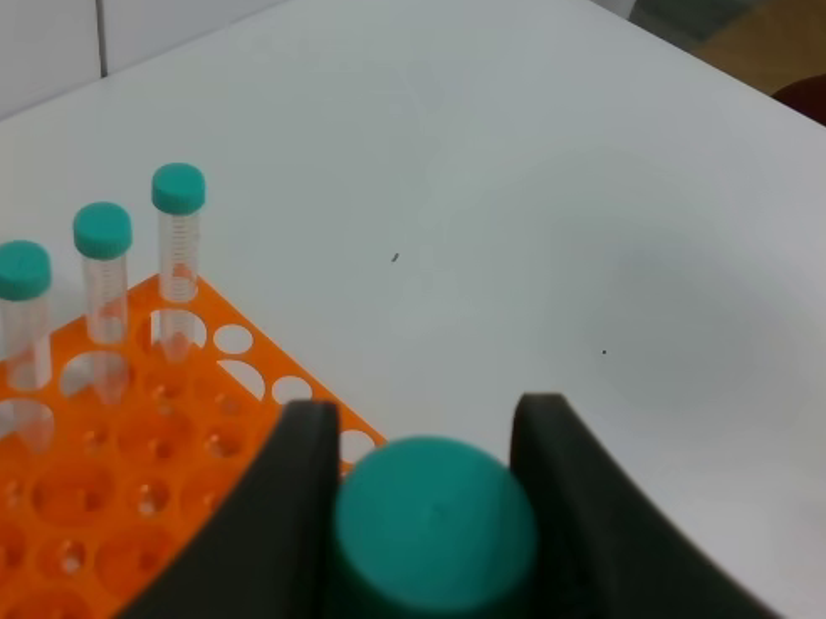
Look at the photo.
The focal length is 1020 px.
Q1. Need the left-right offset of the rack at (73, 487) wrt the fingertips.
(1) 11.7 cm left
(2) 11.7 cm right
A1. 1

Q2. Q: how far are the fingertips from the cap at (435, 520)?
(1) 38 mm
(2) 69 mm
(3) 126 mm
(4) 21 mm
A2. 4

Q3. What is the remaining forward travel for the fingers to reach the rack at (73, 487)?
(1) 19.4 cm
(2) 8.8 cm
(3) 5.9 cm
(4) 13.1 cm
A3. 1

